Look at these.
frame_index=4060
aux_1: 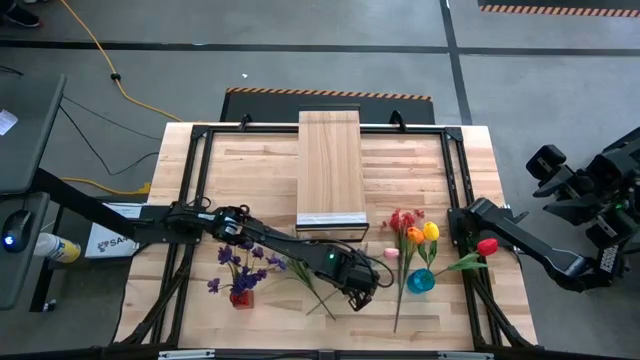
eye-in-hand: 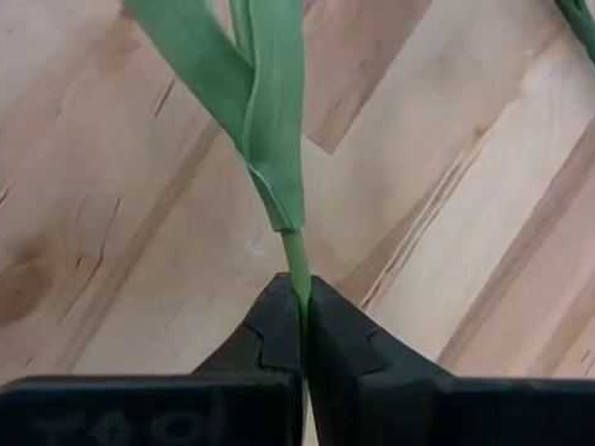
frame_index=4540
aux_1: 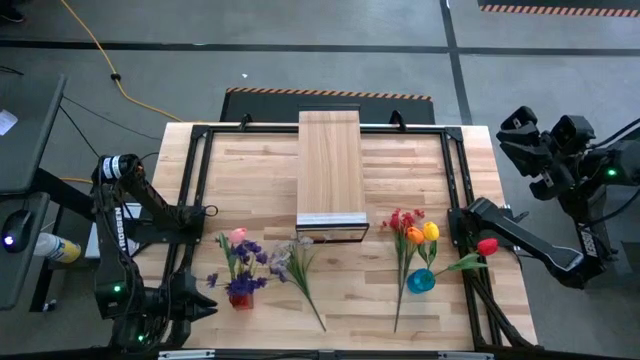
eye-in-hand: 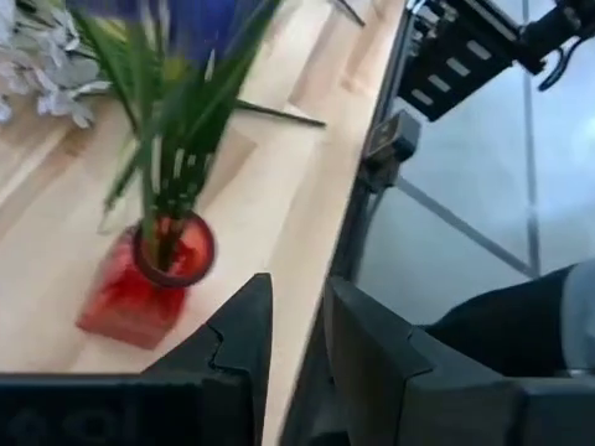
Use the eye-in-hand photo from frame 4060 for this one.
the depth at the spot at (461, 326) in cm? 17.5
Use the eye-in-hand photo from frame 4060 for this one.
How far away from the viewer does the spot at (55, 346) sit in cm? 13.3
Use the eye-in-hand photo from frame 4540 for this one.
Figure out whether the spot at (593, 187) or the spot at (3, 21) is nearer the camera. spot at (3, 21)
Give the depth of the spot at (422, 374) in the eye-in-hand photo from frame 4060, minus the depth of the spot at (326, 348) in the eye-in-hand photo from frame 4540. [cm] -25.0
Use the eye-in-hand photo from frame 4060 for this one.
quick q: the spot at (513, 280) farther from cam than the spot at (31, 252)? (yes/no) Yes.
